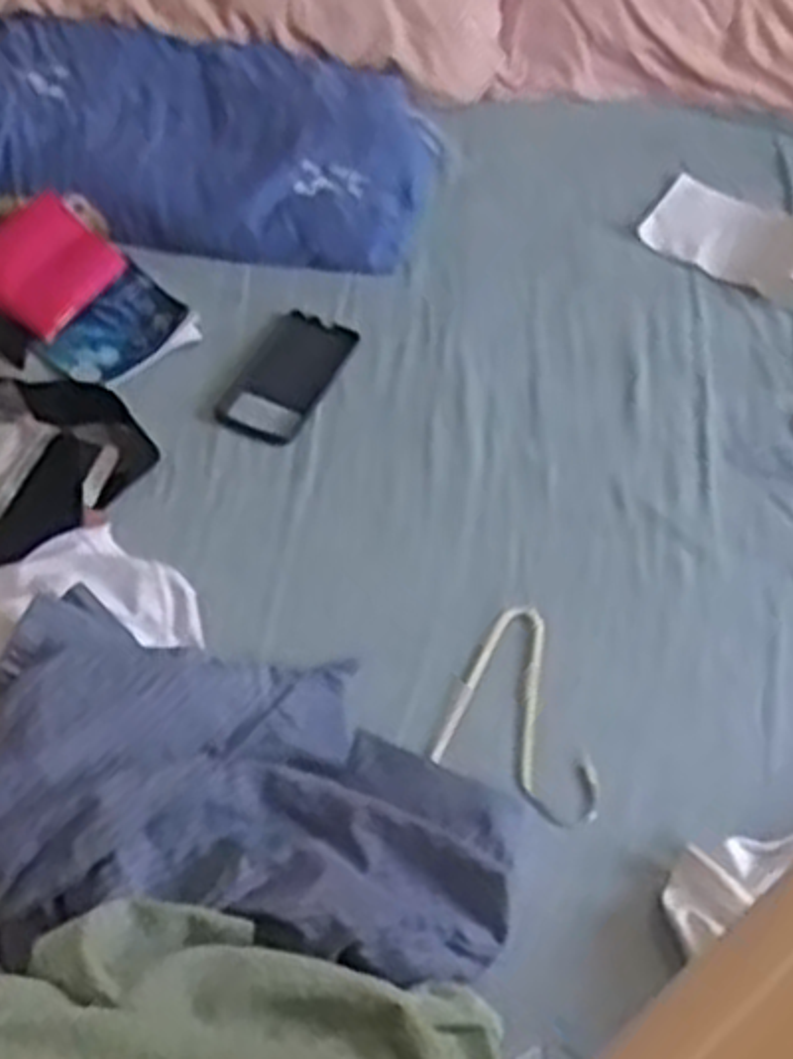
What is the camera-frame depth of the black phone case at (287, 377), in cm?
137.9
